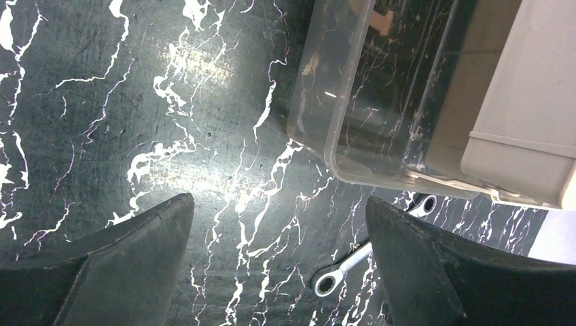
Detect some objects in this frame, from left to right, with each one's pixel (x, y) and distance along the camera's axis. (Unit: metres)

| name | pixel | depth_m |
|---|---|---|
| silver wrench | [325, 282] | 0.394 |
| clear plastic bin | [390, 94] | 0.360 |
| white plastic box | [522, 140] | 0.124 |

